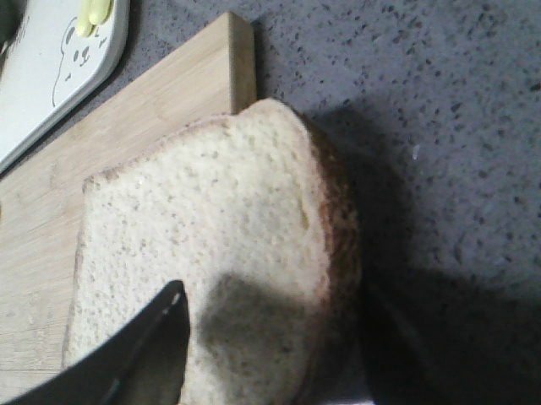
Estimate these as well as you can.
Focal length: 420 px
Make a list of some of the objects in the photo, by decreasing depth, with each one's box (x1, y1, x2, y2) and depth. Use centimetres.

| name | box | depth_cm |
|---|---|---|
| white plastic tray | [0, 0, 129, 172] | 39.5 |
| wooden cutting board | [0, 14, 255, 402] | 18.6 |

